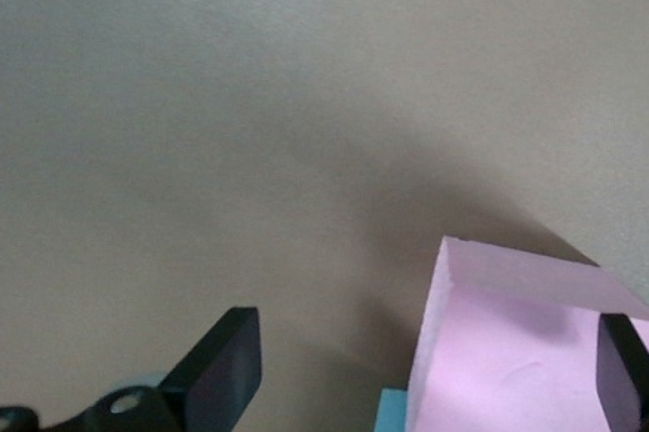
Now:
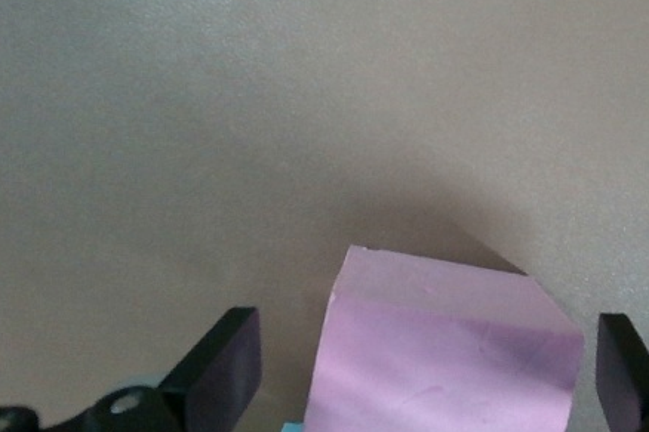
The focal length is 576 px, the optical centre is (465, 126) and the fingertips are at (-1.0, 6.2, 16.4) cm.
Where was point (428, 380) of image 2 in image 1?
[528, 357]
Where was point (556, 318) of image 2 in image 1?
[635, 306]
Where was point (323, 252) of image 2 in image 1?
[418, 241]
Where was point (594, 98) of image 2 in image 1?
out of view
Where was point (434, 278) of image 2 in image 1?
[524, 268]
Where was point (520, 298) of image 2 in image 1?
[601, 287]
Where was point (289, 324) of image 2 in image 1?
[390, 303]
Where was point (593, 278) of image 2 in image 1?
out of view
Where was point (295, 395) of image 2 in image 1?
[397, 366]
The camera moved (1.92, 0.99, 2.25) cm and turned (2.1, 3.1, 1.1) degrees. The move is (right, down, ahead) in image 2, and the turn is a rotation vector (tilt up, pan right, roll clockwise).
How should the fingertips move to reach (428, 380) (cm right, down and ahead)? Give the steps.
Match in image 1: (528, 357)
Lens distortion: small
Without the rotation = (528, 357) rotated by (-2.1, -3.1, -1.1) degrees = (502, 380)
Parallax in x = 502 - 428 = 74 px
Pixels from centre = 502 - 465 = 37 px
Depth = (focal length * move right - pixels from centre * move ahead) / parallax = (576 * 1.92 - 37 * 2.25) / 74 = (1105.92 - 83.25) / 74 = 1022.67 / 74 = 13.8 cm
Right of the camera = (x - centre x) * depth / focal length = (428 - 465) * 13.8 / 576 = -0.9 cm
Down from the camera = (y - centre y) * depth / focal length = (380 - 126) * 13.8 / 576 = 6.1 cm
From the fingertips = (right, down, depth) - fingertips = (-0.9, 6.1, 13.8) - (-1.0, 6.2, 16.4) = (0.1, -0.1, -2.6) cm
If I closed now, would that point be between the fingertips? maybe
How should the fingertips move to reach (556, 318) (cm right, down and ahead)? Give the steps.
Match in image 1: (635, 306)
Lens distortion: small
Without the rotation = (635, 306) rotated by (-2.1, -3.1, -1.1) degrees = (607, 324)
Parallax in x = 607 - 556 = 51 px
Pixels from centre = 607 - 465 = 142 px
Depth = (focal length * move right - pixels from centre * move ahead) / parallax = (576 * 1.92 - 142 * 2.25) / 51 = (1105.92 - 319.5) / 51 = 786.42 / 51 = 15.4 cm
Right of the camera = (x - centre x) * depth / focal length = (556 - 465) * 15.4 / 576 = 2.4 cm
Down from the camera = (y - centre y) * depth / focal length = (318 - 126) * 15.4 / 576 = 5.1 cm
From the fingertips = (right, down, depth) - fingertips = (2.4, 5.1, 15.4) - (-1.0, 6.2, 16.4) = (3.4, -1.1, -1.0) cm
If I closed now, would that point be between the fingertips? maybe
